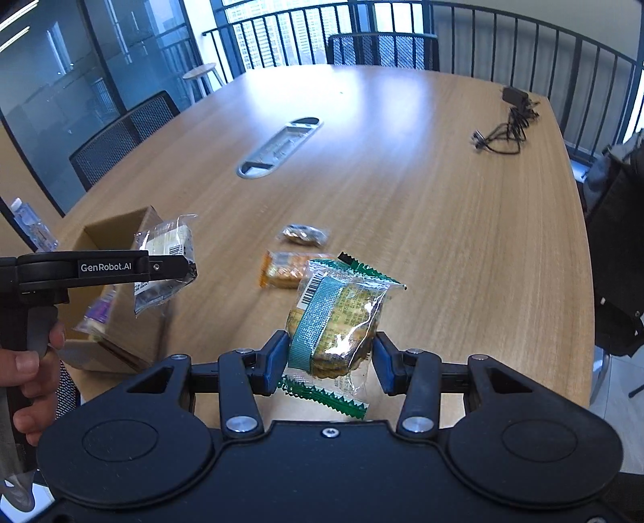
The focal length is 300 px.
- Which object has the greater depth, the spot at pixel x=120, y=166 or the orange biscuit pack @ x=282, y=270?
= spot at pixel x=120, y=166
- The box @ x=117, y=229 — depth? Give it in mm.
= 373
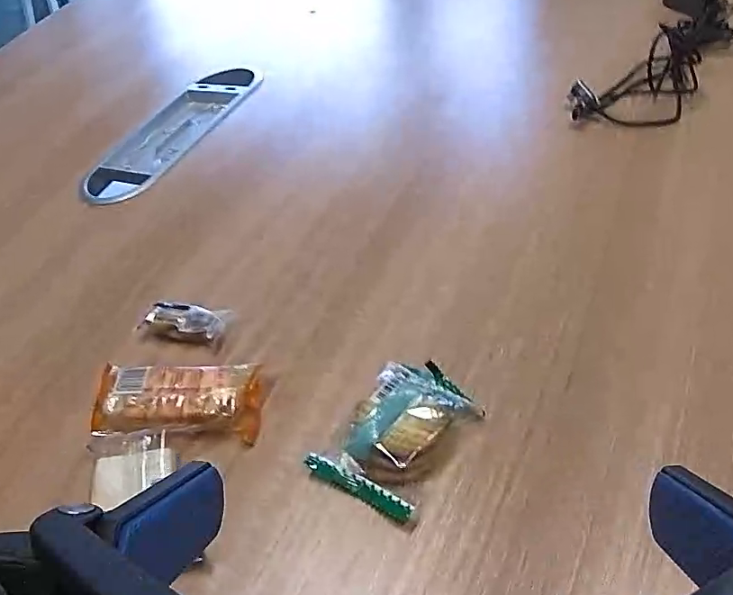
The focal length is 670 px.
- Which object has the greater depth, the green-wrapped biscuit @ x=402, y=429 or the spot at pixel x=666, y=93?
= spot at pixel x=666, y=93
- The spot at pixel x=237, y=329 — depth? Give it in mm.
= 443
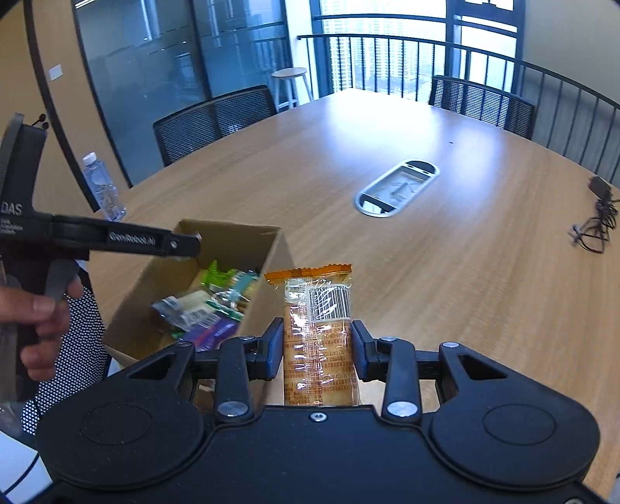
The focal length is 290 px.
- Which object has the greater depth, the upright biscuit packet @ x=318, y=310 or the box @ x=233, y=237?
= box
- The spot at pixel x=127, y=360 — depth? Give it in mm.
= 233
